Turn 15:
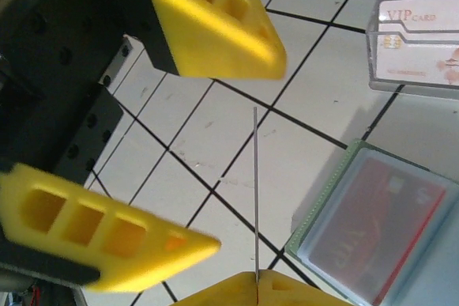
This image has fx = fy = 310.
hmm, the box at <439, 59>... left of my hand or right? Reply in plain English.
Hmm, right.

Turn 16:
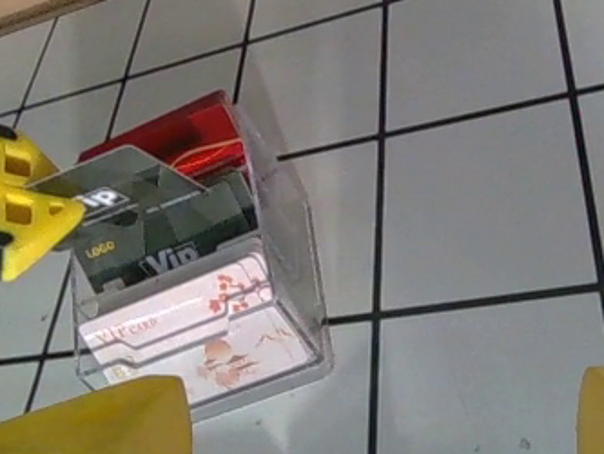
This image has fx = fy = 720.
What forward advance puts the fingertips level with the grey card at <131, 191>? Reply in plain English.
About 188 millimeters.

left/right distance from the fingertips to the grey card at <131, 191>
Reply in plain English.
Roughly 99 millimeters left for the grey card at <131, 191>.

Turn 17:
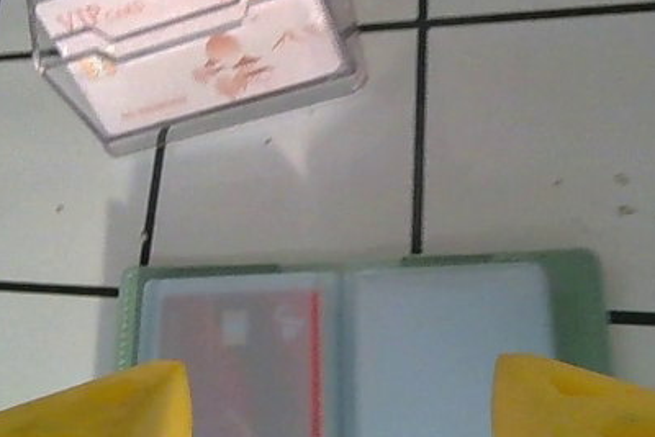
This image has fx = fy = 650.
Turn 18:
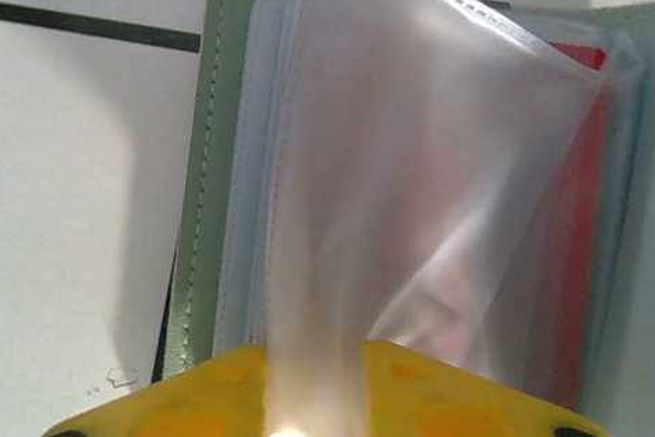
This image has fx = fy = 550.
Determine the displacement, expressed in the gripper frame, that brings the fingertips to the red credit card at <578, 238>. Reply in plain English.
50 millimeters right, 15 millimeters up and 20 millimeters forward, relative to the hand.

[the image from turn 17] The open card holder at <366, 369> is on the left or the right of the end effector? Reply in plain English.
That's right.

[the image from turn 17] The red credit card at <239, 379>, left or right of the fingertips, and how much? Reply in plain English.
Just about 29 millimeters left.

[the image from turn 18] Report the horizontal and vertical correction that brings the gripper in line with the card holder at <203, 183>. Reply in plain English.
I'd say 22 millimeters left and 23 millimeters up.

